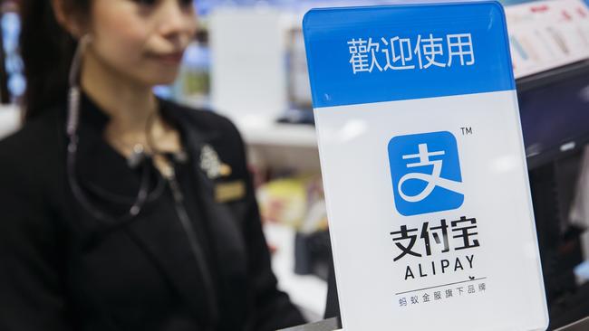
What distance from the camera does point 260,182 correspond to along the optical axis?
258 cm

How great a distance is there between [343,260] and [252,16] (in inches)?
85.2

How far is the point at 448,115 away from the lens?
0.45m

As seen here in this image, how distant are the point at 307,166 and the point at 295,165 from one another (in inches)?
2.6

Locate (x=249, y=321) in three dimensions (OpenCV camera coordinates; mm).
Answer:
(-99, 346, 1239)

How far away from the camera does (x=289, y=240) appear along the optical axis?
2.12 m

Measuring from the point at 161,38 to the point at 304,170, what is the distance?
152cm

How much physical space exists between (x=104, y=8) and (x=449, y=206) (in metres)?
0.83

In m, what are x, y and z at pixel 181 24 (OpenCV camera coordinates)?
(-0.22, -0.27, 1.07)

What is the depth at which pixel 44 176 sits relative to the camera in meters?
1.05

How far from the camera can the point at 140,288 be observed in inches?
42.5

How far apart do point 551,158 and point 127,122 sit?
88 cm

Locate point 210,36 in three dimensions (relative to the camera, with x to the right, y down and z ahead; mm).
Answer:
(-392, -604, 2619)

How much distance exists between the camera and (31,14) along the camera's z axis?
3.84ft

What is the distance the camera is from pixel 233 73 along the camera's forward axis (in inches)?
99.3

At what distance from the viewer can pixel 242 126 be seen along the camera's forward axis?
8.06ft

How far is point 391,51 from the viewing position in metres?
0.44

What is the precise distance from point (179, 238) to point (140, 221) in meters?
0.09

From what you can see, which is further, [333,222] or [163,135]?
[163,135]

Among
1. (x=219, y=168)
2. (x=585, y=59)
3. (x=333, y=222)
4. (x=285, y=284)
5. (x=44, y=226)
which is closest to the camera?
(x=333, y=222)

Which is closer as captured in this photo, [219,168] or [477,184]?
[477,184]

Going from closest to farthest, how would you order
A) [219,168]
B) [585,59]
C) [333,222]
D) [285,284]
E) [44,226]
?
[333,222] < [585,59] < [44,226] < [219,168] < [285,284]

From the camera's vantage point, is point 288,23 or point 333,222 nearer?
point 333,222
